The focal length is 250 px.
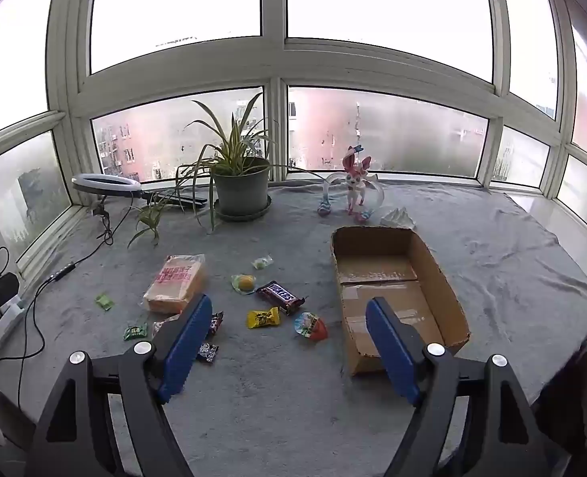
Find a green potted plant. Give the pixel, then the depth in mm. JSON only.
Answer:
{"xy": [241, 189], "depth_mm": 547}

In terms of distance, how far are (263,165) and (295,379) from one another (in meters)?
0.456

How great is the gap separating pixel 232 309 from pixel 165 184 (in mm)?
582

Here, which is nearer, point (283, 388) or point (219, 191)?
point (283, 388)

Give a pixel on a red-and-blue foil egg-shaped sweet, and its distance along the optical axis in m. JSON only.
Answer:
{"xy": [311, 325], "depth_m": 0.329}

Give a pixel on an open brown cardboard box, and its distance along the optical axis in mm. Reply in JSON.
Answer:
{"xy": [441, 279], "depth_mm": 341}

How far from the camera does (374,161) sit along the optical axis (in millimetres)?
794

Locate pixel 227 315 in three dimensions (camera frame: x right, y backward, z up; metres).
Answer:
(-0.103, -0.361, -0.119)

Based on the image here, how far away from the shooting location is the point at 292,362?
0.299 meters

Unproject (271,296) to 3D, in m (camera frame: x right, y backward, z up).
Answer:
(-0.035, -0.379, -0.091)

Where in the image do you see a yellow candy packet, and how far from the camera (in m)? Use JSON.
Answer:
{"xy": [262, 318], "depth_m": 0.349}

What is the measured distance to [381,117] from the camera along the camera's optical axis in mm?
702

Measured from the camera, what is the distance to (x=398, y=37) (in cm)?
54.4

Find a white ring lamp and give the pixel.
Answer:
(106, 184)

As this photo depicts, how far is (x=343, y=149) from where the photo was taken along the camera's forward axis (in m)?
0.761

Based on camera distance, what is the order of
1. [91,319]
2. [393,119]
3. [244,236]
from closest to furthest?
[91,319] < [244,236] < [393,119]

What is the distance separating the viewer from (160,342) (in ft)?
0.245

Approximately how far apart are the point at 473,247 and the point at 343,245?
357 millimetres

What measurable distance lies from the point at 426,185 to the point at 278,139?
553mm

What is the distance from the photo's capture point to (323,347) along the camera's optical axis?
318 millimetres

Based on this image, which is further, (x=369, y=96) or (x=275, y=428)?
(x=369, y=96)

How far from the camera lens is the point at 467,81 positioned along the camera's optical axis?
1.851ft
